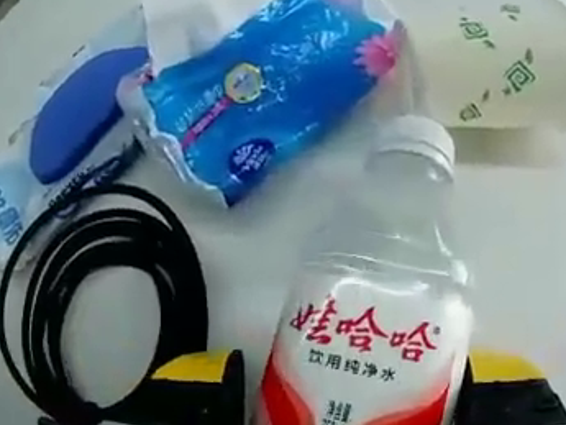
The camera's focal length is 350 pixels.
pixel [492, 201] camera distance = 142 mm
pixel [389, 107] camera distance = 173 mm
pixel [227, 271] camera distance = 150 mm
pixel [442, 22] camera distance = 119 mm
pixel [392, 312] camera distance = 78 mm
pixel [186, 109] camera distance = 142 mm
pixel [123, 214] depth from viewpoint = 161 mm
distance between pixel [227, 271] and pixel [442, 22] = 141 mm
